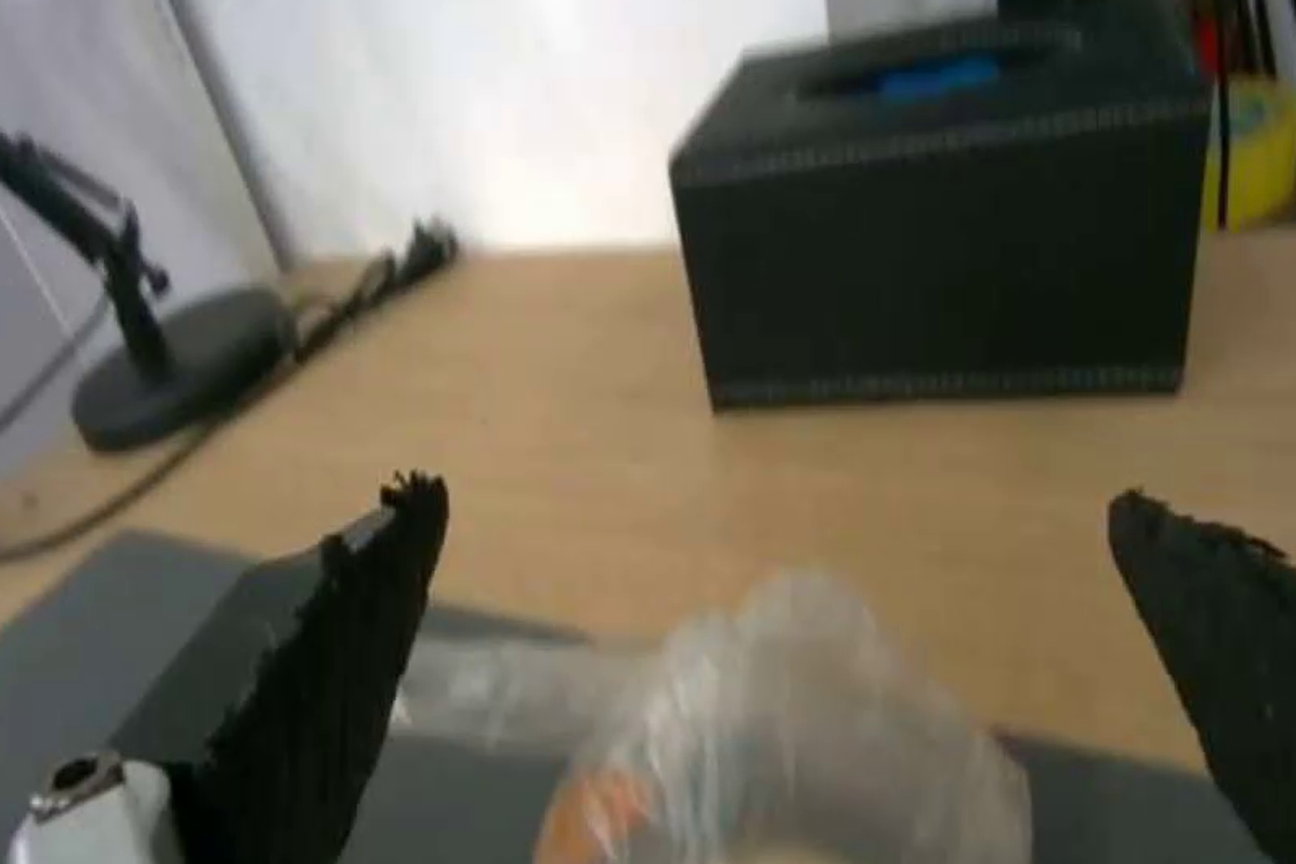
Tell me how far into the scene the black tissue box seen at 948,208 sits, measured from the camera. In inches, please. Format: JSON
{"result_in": 11.7}
